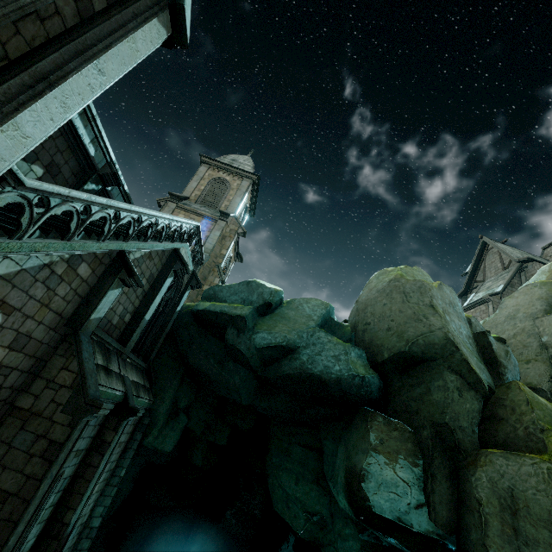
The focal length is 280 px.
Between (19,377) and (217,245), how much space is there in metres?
15.8

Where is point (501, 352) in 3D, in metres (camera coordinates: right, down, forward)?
(8.59, 2.91, 10.51)

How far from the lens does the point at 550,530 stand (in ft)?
20.6

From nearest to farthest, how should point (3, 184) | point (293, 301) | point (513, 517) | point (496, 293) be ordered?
point (3, 184) < point (513, 517) < point (293, 301) < point (496, 293)

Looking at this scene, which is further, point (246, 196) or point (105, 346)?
point (246, 196)

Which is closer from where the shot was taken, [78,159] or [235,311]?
[78,159]

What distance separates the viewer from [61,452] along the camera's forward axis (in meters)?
5.86

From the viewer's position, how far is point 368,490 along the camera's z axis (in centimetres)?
801

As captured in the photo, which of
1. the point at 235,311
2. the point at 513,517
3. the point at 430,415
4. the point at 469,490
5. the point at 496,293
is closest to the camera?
the point at 513,517

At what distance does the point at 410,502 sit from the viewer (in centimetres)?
776

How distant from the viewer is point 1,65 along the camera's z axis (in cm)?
325

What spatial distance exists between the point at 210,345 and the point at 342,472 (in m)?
7.29

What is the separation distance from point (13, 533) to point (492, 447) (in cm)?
1199

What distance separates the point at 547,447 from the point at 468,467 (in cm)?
202

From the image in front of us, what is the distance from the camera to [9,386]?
5.97 meters

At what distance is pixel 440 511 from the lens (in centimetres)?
762

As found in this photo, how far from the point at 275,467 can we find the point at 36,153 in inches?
605

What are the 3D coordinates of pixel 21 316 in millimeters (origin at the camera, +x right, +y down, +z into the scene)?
(-5184, 819, 5633)

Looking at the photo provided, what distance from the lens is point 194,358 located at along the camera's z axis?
13164 mm

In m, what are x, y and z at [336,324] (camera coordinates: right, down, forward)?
(2.73, 2.18, 12.38)

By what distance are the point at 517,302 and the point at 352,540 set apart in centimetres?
1369

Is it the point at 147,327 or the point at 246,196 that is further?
the point at 246,196

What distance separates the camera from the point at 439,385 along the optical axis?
8.66 meters
